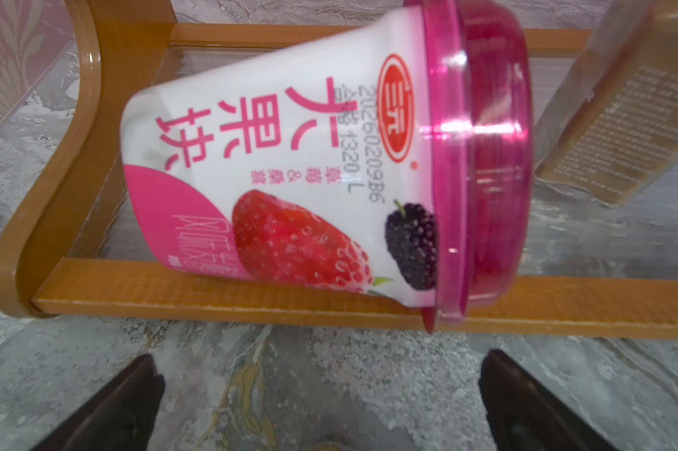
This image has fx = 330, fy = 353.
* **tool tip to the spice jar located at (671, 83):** 14.1 centimeters.
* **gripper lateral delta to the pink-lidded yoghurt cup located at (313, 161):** Left: 0.2 centimeters.
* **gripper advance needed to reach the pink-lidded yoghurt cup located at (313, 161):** 1.7 centimeters.
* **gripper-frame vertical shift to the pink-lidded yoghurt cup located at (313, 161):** Up: 5.3 centimeters.
